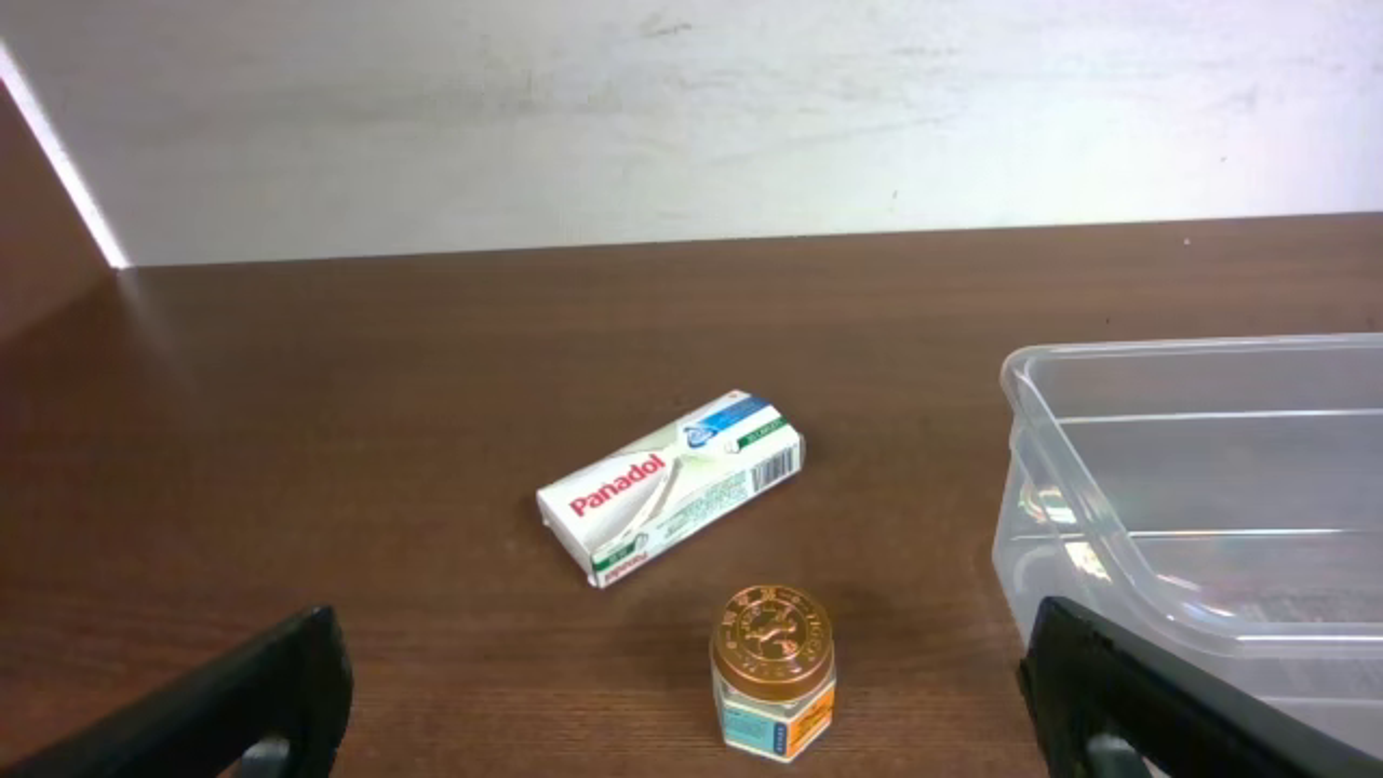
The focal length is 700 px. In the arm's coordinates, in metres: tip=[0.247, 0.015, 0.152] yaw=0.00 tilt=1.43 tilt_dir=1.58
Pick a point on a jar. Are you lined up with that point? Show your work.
Jar: pixel (772, 675)
Spot straight below the gripper: below the picture
Offset right in the picture ≈ 0.018 m
Offset up in the picture ≈ 0.069 m
Picture right, in the arm's axes = (cos(yaw), sin(yaw)) = (cos(0.00), sin(0.00)) = (1.000, 0.000)
Picture up, in the arm's axes = (-sin(yaw), cos(yaw)) = (0.000, 1.000)
Move = offset right × picture right + offset up × picture up = 0.018 × (1.000, 0.000) + 0.069 × (0.000, 1.000) = (0.018, 0.069) m
Target = tip + move = (0.247, 0.015) + (0.018, 0.069) = (0.265, 0.084) m
Distance to move = √(0.018² + 0.069²) = 0.071 m
Lined up (within 0.02 m)? 0.071 ≥ 0.02, so no
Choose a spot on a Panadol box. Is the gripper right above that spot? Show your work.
Panadol box: pixel (673, 487)
Spot straight below the gripper: below the picture
Offset right in the picture ≈ -0.017 m
Offset up in the picture ≈ 0.181 m
Picture right, in the arm's axes = (cos(yaw), sin(yaw)) = (cos(0.00), sin(0.00)) = (1.000, 0.000)
Picture up, in the arm's axes = (-sin(yaw), cos(yaw)) = (0.000, 1.000)
Move = offset right × picture right + offset up × picture up = -0.017 × (1.000, 0.000) + 0.181 × (0.000, 1.000) = (-0.017, 0.181) m
Target = tip + move = (0.247, 0.015) + (-0.017, 0.181) = (0.230, 0.196) m
Distance to move = √((-0.017)² + 0.181²) = 0.182 m
Lined up (within 0.02 m)? 0.182 ≥ 0.02, so no
